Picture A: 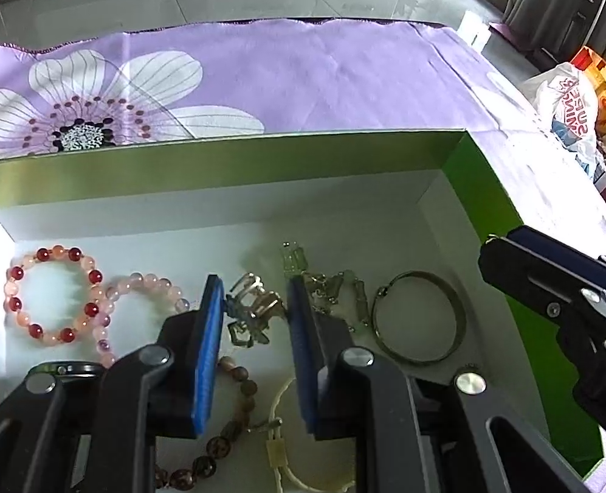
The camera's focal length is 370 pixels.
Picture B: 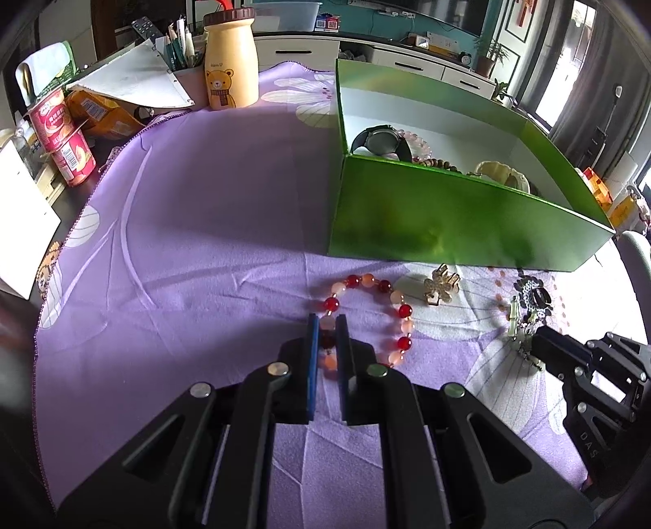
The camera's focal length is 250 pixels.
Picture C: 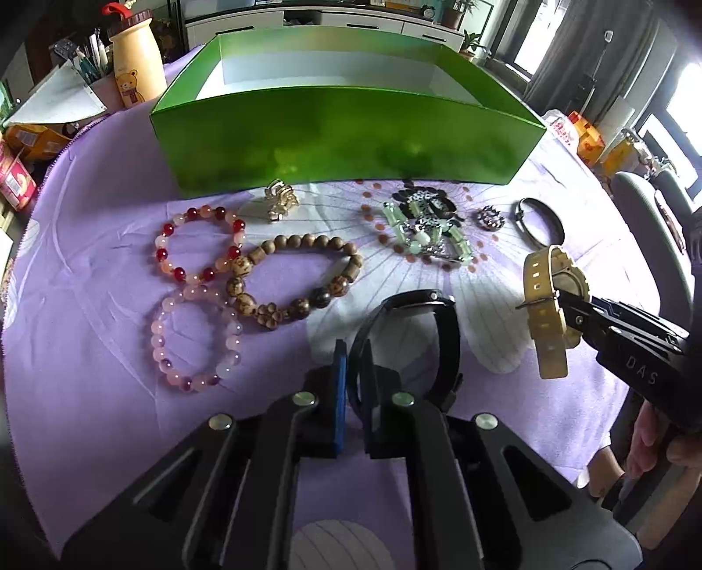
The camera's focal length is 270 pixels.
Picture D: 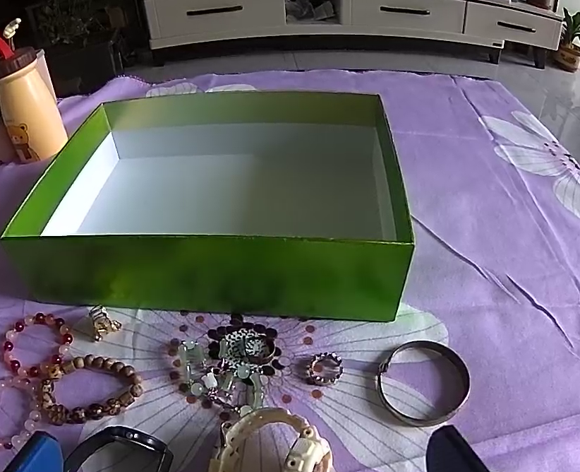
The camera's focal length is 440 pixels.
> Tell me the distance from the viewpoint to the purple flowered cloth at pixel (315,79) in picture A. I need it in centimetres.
31.1 cm
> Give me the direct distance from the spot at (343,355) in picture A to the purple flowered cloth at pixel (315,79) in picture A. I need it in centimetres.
28.4 cm
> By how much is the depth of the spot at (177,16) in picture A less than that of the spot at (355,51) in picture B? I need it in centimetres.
26.3 cm
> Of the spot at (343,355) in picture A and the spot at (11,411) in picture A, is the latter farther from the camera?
No
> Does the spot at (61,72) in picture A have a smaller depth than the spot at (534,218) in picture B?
No
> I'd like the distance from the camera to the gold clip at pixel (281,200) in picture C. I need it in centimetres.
15.2 cm
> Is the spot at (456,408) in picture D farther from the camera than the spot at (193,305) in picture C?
Yes
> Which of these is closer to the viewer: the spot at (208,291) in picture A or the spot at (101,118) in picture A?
The spot at (208,291) in picture A
